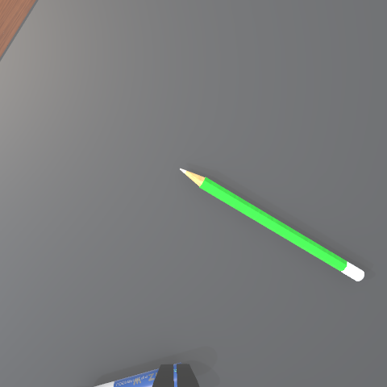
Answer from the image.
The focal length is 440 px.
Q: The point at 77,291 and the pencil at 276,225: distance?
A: 13.0 cm
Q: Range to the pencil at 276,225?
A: 26.3 cm
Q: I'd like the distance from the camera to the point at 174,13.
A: 24.6 cm
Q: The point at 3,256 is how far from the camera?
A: 27.1 cm
